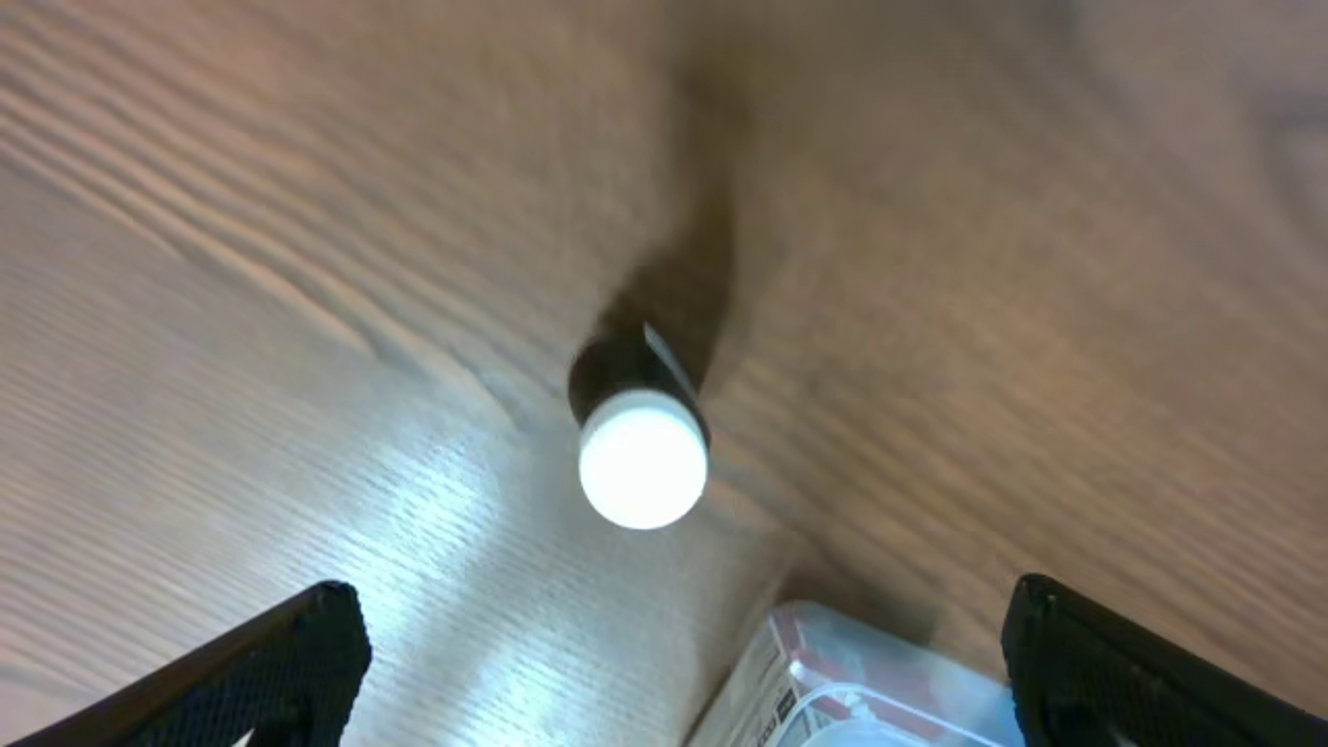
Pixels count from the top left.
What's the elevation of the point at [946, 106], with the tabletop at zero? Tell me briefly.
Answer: Relative to the tabletop, the height of the point at [946, 106] is 0.0 centimeters.
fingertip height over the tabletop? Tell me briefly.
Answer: To bring its tips level with the tabletop, the hand must descend 17.3 centimeters.
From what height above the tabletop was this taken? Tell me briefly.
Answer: The camera is 26.1 centimeters above the tabletop.
